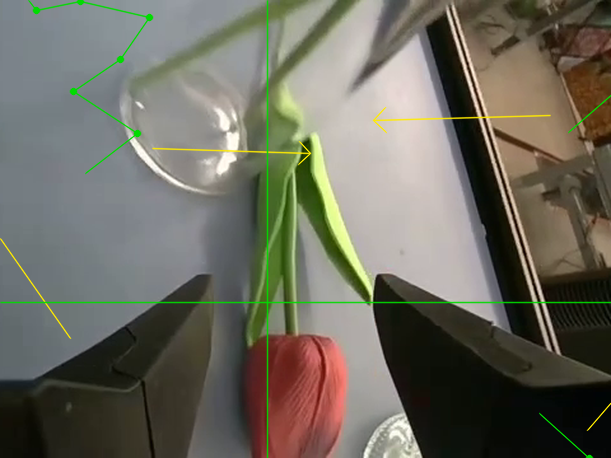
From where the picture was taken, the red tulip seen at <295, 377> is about 0.127 m away.
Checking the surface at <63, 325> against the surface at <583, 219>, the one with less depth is the surface at <63, 325>.
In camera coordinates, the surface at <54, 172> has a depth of 0.119 m.
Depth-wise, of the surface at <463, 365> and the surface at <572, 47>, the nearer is the surface at <463, 365>.
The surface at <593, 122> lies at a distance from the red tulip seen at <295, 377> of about 5.125 m.
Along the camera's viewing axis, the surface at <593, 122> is 4.279 m out.
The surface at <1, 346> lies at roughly 0.099 m from the camera.
